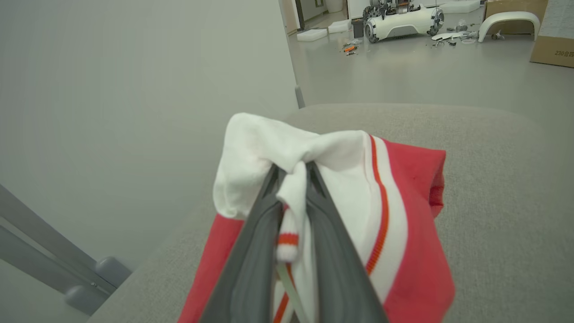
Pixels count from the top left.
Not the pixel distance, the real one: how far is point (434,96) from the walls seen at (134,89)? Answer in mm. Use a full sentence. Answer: The distance separating point (434,96) and the walls seen at (134,89) is roughly 1468 millimeters.
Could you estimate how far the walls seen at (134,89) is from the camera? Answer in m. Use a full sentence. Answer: The camera sees the walls seen at (134,89) at a depth of 0.486 meters.
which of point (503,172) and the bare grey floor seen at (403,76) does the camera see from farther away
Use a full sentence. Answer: Of point (503,172) and the bare grey floor seen at (403,76), the more distant from the viewpoint is the bare grey floor seen at (403,76).
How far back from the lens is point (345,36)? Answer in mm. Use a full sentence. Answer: The estimated depth of point (345,36) from the camera is 2816 millimeters.
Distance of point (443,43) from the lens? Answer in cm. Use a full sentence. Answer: The z-distance from the camera to point (443,43) is 190.6 centimeters.
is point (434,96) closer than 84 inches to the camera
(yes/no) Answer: Yes.
